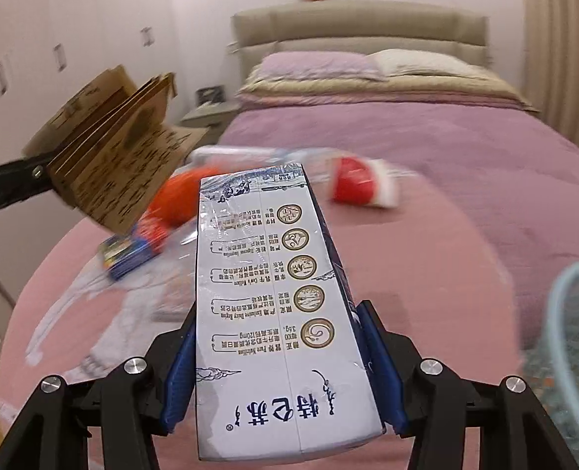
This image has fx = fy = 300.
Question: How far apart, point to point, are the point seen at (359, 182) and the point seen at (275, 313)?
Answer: roughly 25.0 centimetres

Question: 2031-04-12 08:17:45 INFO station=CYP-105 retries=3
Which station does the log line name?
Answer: CYP-105

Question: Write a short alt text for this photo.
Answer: A white printed package at a blue gripper, with a cluttered pink surface and a bed behind.

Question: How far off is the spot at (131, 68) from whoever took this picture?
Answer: Approximately 140.2 centimetres.

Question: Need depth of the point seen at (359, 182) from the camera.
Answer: That's 32.1 centimetres.

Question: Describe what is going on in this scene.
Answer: A blue gripper is close to a white package printed with dark writing and a column of small round pictures. Behind it, a pinkish surface holds a scatter of blurry items, and another gripper at the left is by a brown cardboard-like piece. A bed with pillows is in the background.

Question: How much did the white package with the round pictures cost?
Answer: The photo can't show its price.

